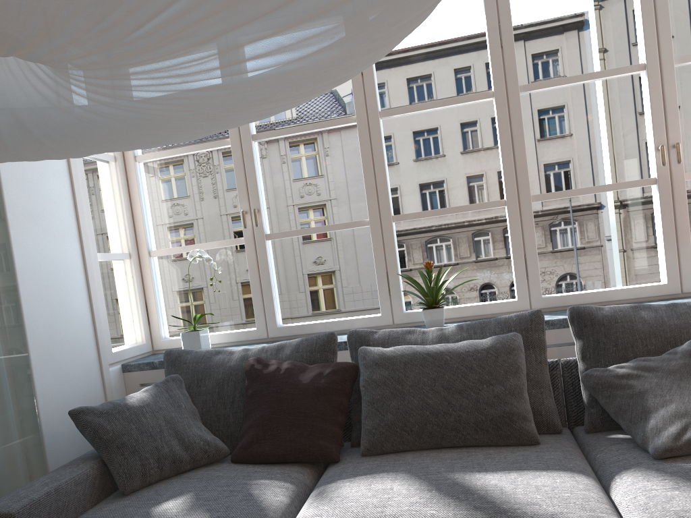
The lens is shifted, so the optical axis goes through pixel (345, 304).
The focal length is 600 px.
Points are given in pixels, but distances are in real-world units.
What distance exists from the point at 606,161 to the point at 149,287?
2453cm

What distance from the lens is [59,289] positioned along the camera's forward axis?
2672 millimetres

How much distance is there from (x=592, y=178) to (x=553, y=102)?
747cm

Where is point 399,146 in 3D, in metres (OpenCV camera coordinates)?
(5.29, -15.32, 58.16)

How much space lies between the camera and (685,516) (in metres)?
1.52

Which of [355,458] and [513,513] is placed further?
[355,458]

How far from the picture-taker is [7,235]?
241 cm

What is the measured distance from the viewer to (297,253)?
61.2 meters

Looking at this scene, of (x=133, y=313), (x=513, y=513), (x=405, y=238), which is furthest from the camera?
(x=405, y=238)

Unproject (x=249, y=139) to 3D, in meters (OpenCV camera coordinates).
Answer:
(-0.51, -0.87, 3.16)

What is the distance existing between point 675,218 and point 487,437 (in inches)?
59.2

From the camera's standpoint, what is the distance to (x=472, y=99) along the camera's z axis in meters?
2.94

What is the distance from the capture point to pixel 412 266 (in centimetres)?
5895

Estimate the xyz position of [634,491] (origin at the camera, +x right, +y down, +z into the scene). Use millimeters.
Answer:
(822, 533, 1696)

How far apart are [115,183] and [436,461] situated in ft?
67.1

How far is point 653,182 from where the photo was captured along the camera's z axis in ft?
9.22

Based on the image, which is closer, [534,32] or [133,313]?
[133,313]

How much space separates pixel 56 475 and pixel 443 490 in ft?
4.45

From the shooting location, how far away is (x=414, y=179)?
5811 centimetres

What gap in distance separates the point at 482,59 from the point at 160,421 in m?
57.8

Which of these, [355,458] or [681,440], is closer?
[681,440]

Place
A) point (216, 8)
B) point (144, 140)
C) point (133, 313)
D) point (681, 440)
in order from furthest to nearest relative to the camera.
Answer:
point (133, 313) → point (681, 440) → point (144, 140) → point (216, 8)

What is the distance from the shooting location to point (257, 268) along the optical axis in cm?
322
